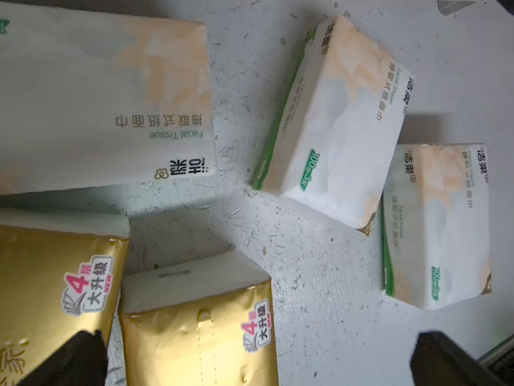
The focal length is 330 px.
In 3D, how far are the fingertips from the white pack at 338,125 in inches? approximately 6.5 inches
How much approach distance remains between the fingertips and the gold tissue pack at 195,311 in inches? approximately 2.3 inches
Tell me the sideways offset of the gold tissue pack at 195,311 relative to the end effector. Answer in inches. 1.4 inches left
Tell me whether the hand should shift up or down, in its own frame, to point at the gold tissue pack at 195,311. down
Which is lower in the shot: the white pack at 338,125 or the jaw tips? the jaw tips
